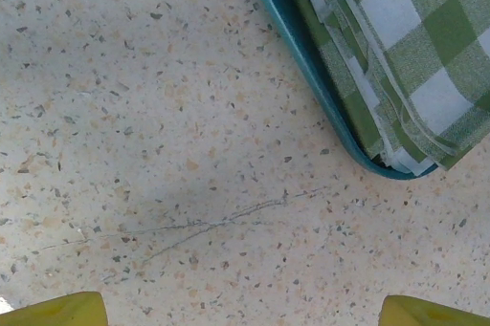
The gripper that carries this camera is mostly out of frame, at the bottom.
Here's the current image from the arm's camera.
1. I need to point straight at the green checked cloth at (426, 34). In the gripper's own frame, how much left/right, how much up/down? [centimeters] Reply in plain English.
To center the green checked cloth at (426, 34) on the tool axis, the gripper moves 8.4 cm to the right and 5.4 cm up.
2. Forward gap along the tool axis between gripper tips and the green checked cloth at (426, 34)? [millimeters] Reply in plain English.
The axial distance from the jaws to the green checked cloth at (426, 34) is 116 mm.
